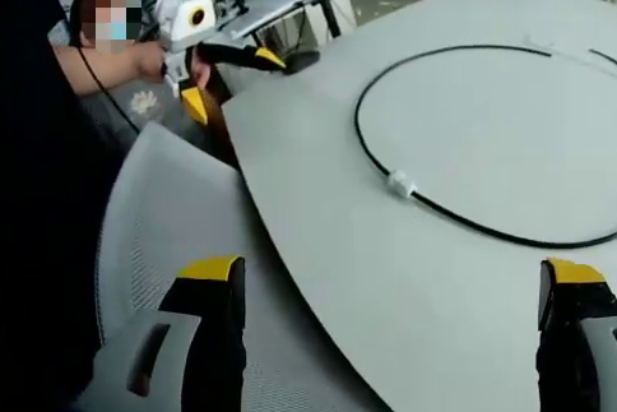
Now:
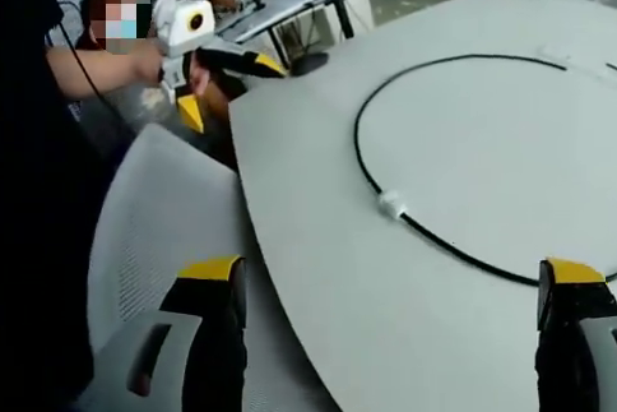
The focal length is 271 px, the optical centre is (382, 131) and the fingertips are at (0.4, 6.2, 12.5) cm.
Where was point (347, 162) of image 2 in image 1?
[351, 149]
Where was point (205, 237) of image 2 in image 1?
[210, 234]
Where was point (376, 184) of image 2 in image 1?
[383, 166]
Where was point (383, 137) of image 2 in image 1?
[383, 124]
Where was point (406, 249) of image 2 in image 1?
[417, 225]
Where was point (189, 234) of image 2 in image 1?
[196, 231]
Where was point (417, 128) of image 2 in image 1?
[416, 114]
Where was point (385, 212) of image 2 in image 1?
[394, 191]
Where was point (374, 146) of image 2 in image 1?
[376, 132]
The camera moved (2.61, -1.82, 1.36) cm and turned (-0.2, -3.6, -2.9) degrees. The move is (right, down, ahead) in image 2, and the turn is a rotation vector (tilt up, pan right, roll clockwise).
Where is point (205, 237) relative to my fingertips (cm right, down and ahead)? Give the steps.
Match in image 1: (210, 234)
Lens distortion: too large to triangulate
Estimated depth ≈ 26.1 cm
Right of the camera ≈ -21.6 cm
Down from the camera ≈ 13.1 cm
Offset = (right, down, depth) - fingertips = (-21.6, 13.1, 26.1) - (0.4, 6.2, 12.5) = (-22.0, 6.9, 13.6) cm
If I closed now, would that point be between the fingertips? no
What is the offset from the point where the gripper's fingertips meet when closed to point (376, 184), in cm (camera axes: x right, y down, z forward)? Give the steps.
Match in image 1: (383, 166)
Lens distortion: small
Corrected for the turn = (383, 166) rotated by (0.2, 3.6, 2.9) degrees = (398, 166)
Parallax in x = 398 - 376 = 22 px
Pixels from centre = 398 - 382 = 16 px
Depth = (focal length · move right - pixels from centre · move ahead) / parallax = (271 · 2.61 - 16 · 1.36) / 22 = (707.31 - 21.76) / 22 = 685.55 / 22 = 31.2 cm
Right of the camera = (x - centre x) · depth / focal length = (376 - 382) · 31.2 / 271 = -0.7 cm
Down from the camera = (y - centre y) · depth / focal length = (184 - 131) · 31.2 / 271 = 6.1 cm
Offset = (right, down, depth) - fingertips = (-0.7, 6.1, 31.2) - (0.4, 6.2, 12.5) = (-1.1, -0.1, 18.7) cm
If I closed now, would that point be between the fingertips? no
